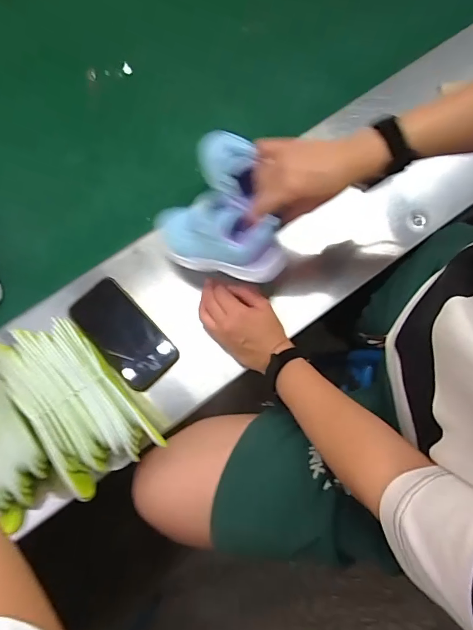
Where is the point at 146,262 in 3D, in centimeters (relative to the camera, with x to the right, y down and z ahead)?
(-12.8, -7.5, 58.5)

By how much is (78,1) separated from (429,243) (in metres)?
0.78

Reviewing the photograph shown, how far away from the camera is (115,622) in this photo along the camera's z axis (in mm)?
1039

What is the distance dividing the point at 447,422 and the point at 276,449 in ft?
0.68

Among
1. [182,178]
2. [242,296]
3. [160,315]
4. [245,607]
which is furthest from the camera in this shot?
[245,607]

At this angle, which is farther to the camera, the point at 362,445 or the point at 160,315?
the point at 160,315

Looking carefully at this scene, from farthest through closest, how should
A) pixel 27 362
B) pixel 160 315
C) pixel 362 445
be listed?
pixel 160 315 → pixel 27 362 → pixel 362 445

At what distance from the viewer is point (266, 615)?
1.11 m

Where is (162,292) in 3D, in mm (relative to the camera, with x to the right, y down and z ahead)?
(-107, -32, 591)

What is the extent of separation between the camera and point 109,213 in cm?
60.6

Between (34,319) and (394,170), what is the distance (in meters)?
0.48

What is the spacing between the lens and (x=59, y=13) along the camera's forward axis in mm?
798

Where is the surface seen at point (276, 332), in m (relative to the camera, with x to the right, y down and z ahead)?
(0.050, 0.022, 0.505)

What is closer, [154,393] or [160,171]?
[154,393]

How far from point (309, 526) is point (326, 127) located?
21.72 inches

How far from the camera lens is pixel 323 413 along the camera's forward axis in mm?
402

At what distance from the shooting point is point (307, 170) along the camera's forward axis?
0.42 meters

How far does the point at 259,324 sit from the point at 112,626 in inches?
39.19

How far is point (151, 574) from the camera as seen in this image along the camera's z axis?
44.52 inches

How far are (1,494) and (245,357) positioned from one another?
0.32m

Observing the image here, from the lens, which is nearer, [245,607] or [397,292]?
[397,292]

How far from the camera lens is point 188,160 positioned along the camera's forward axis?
656 mm

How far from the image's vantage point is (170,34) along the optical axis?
834mm
